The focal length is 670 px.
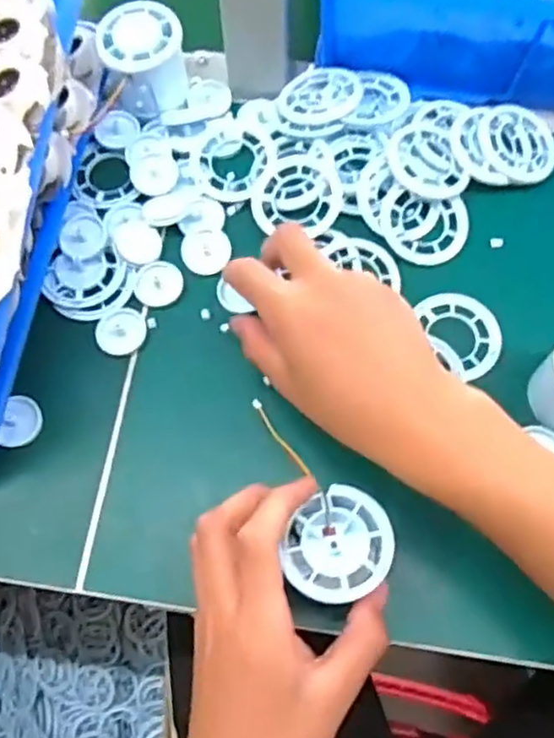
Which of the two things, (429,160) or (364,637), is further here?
(429,160)

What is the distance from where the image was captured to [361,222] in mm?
437

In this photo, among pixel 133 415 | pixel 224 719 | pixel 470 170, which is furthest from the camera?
pixel 470 170

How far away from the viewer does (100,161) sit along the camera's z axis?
18.62 inches

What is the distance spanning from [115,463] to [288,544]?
0.127m

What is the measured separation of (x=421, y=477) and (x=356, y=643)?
0.285ft

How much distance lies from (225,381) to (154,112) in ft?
0.659

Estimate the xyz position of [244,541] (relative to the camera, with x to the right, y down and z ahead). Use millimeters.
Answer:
(-15, 81, 310)

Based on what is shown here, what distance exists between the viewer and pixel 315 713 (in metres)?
0.301

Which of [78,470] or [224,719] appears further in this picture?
[78,470]

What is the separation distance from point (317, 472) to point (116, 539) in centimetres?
12.4

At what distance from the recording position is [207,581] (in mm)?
322

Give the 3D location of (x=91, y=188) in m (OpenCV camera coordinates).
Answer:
(-0.128, -0.124, 0.464)

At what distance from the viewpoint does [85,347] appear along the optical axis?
425mm

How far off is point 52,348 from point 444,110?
30.9 cm

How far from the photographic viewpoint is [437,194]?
1.456 feet

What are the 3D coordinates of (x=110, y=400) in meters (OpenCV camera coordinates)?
(-0.106, 0.020, 0.423)

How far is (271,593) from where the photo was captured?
0.303 m

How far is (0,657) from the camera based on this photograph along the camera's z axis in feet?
2.934

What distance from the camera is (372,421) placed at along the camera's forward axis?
30.8 centimetres

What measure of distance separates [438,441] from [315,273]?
0.103 m

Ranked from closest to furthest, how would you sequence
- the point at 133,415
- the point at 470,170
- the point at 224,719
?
1. the point at 224,719
2. the point at 133,415
3. the point at 470,170

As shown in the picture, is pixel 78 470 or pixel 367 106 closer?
pixel 78 470
